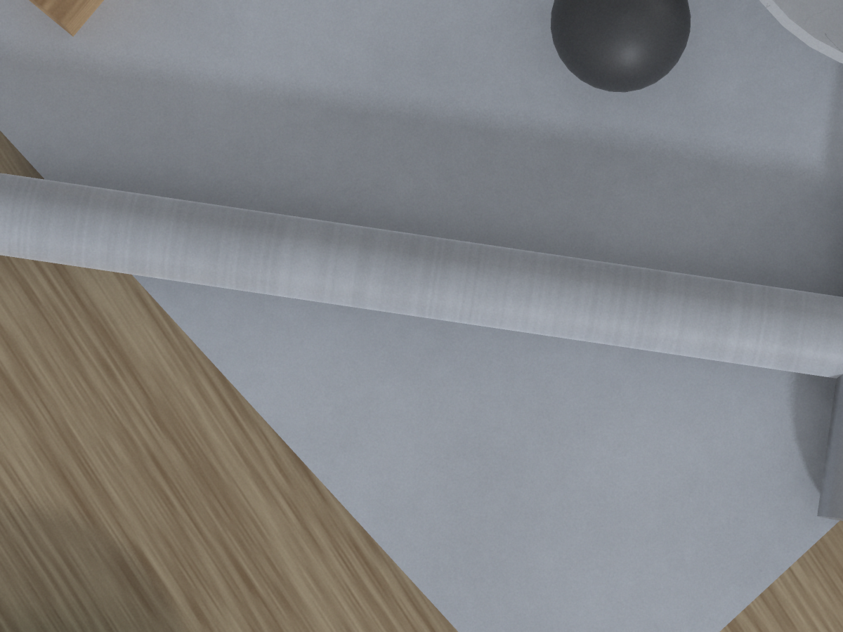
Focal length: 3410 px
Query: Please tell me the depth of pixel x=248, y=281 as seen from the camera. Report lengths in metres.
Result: approx. 1.039 m
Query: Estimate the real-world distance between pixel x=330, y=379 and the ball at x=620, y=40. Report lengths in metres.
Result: approx. 0.139 m
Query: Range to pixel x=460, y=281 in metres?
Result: approx. 1.033 m
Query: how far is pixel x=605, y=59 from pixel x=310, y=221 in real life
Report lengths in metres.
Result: approx. 0.102 m
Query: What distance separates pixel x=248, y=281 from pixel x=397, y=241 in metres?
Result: approx. 0.047 m
